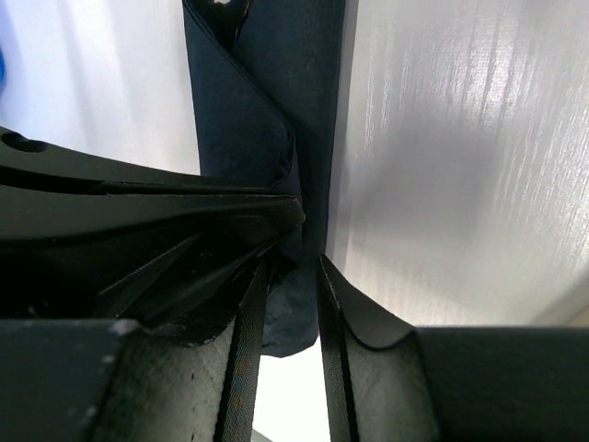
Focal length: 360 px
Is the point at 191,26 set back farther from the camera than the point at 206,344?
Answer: Yes.
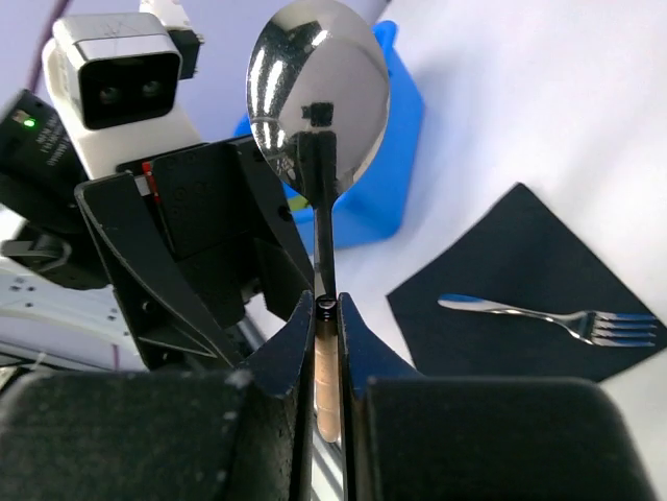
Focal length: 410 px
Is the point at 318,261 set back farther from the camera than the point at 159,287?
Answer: No.
